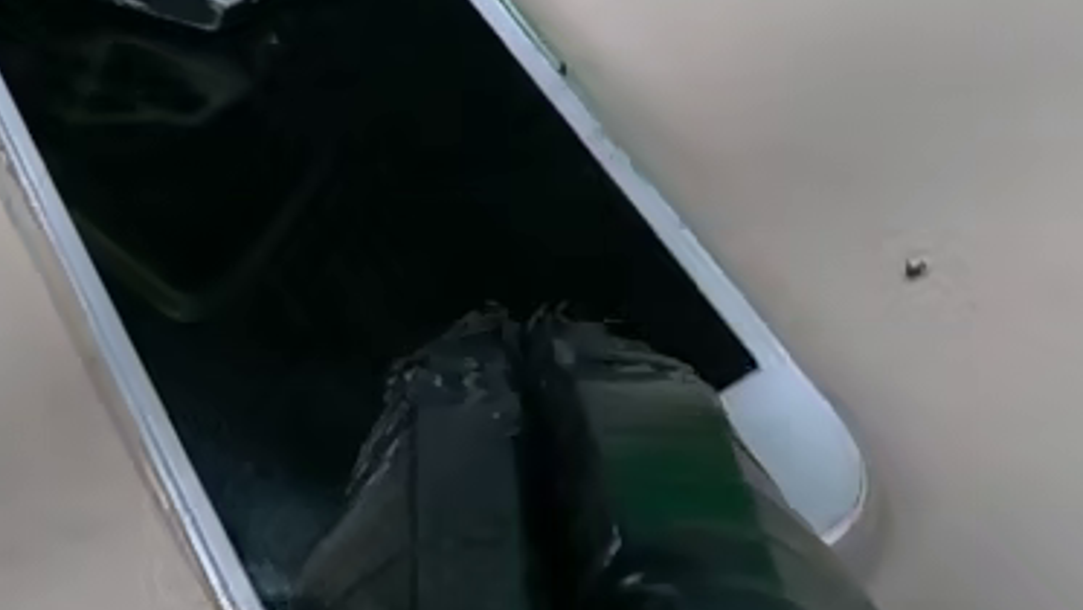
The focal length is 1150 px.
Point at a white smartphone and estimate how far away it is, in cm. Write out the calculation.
Position in the image: (265, 187)
Edge pixels: (97, 376), (594, 117)
Size in pixels = √((594 - 97)² + (376 - 117)²) = 560 px
Actual size ≈ 5.9 cm
Depth = focal length · actual size / size in pixels = 1150 · 5.9 / 560 = 12.1 cm
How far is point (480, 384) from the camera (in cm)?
7.9
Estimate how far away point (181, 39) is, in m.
0.130
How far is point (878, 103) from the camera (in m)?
0.123
